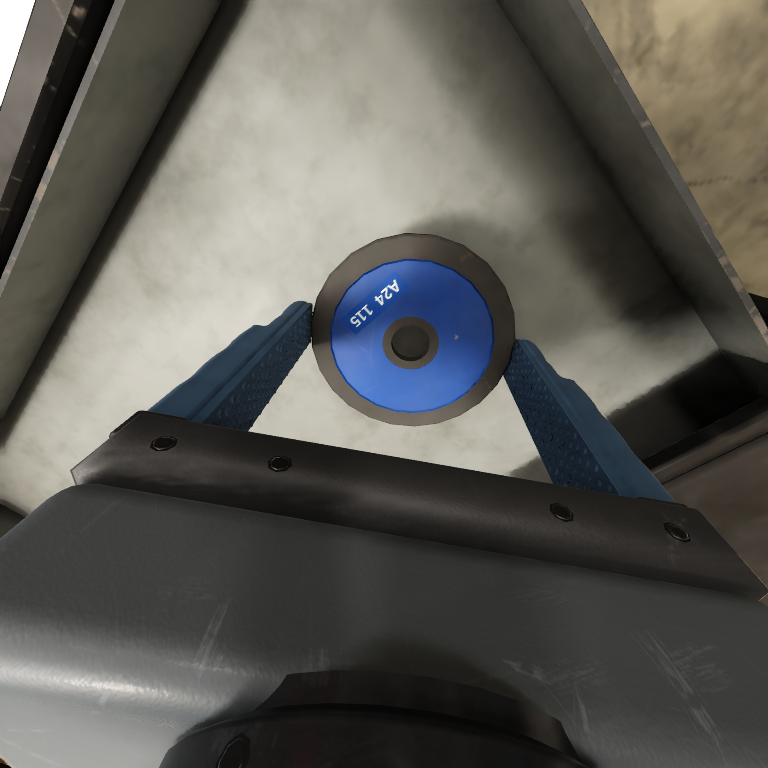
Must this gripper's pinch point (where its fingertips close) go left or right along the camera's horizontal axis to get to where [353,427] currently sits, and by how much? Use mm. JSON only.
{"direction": "left", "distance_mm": 41}

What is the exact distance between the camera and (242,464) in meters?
0.071

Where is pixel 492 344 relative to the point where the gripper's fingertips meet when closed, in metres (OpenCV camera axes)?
(0.045, 0.004, -0.009)

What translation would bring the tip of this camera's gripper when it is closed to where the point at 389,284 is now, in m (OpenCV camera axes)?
(-0.013, -0.026, -0.021)

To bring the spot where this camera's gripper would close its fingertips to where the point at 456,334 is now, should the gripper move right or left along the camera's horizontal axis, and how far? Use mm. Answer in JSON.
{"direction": "right", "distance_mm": 24}

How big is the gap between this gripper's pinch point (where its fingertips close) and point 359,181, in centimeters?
10.0

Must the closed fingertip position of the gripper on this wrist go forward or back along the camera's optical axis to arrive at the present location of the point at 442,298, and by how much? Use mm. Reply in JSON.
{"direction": "back", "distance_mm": 19}

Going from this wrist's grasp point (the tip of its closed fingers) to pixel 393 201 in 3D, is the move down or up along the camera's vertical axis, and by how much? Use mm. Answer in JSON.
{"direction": "up", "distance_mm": 86}

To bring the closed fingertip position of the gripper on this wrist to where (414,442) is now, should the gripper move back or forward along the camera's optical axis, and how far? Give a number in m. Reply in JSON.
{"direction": "forward", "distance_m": 0.095}

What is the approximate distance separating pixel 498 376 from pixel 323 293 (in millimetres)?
109

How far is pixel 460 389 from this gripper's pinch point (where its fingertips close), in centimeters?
4.2

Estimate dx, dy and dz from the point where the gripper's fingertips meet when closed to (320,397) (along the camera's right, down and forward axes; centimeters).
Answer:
(-6.7, 3.6, 8.1)

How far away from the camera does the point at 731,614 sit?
58 mm

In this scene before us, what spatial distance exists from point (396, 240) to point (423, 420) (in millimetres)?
108

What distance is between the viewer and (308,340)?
20.2 centimetres

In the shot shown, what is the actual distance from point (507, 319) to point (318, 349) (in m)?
0.106

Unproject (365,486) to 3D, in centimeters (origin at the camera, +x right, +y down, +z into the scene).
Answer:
(-0.4, 2.0, 7.1)

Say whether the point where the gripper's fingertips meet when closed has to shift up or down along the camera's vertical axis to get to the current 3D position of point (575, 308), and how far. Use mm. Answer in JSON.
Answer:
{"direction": "up", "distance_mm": 25}

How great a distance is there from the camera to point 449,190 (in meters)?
0.211

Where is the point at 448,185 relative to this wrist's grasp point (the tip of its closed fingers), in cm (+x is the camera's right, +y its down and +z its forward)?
(2.3, -9.2, 0.4)
